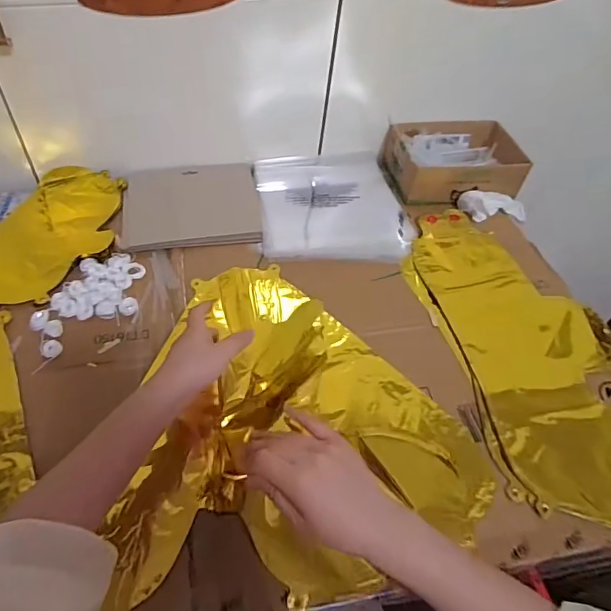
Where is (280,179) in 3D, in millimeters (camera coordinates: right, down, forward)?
(-43, -216, 768)

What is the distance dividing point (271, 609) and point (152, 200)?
0.518 meters

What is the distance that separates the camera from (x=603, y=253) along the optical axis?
1.345 m

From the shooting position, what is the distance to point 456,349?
0.585 m

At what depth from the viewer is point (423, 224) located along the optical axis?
2.268ft

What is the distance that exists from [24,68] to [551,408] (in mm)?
751

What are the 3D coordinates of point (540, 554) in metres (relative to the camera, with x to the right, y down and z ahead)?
(0.208, 0.218, 0.475)

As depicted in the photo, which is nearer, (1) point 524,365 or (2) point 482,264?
(1) point 524,365

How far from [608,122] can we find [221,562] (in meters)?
1.287

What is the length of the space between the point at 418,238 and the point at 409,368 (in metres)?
0.191

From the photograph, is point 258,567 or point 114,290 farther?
point 114,290

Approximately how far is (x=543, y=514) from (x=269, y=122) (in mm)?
589

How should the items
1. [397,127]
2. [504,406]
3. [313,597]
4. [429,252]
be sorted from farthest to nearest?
[397,127] → [429,252] → [504,406] → [313,597]

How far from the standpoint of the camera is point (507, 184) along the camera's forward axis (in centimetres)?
71.7

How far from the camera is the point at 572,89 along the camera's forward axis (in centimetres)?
117.8

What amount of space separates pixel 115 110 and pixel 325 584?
59.7 centimetres

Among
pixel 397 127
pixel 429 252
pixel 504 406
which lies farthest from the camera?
pixel 397 127

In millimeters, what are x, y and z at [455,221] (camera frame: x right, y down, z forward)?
(219, -129, 706)

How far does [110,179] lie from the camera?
2.240ft

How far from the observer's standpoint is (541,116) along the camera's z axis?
49.60 inches

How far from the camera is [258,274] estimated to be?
0.606 meters

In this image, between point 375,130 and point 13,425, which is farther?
point 375,130

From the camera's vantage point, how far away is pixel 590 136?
3.989ft
